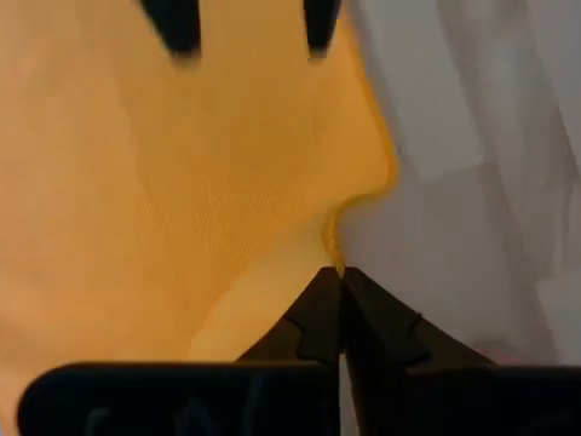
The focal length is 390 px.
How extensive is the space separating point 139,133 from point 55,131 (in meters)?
0.05

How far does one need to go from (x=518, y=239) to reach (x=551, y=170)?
0.05 m

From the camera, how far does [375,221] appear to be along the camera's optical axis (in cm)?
23.5

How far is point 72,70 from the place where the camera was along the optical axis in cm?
24.3

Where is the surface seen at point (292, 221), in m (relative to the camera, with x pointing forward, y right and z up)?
(0.235, 0.001, -0.002)

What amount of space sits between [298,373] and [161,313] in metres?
0.23

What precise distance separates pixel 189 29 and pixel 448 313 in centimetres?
20.8

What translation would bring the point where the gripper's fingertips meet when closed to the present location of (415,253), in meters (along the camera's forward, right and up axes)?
(0.126, 0.061, -0.002)

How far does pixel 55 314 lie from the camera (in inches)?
9.72

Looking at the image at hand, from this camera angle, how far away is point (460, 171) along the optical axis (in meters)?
0.23

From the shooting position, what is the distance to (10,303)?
0.25 meters

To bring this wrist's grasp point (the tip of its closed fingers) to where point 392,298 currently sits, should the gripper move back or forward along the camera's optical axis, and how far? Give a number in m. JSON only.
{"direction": "back", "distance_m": 0.026}

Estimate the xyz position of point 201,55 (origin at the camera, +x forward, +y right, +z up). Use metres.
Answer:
(0.234, -0.052, 0.096)

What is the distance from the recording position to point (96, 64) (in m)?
0.24

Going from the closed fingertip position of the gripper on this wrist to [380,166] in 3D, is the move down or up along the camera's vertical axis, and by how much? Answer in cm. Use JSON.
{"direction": "up", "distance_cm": 5.0}

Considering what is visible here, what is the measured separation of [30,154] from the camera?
0.25 meters

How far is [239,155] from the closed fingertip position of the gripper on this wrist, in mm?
146

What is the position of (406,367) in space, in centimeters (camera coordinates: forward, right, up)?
(5.7, 1.7, -2.2)

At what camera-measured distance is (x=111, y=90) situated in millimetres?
242

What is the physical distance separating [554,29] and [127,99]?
10.22 inches

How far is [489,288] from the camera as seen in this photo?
0.23m

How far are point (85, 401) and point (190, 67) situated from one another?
0.755 feet
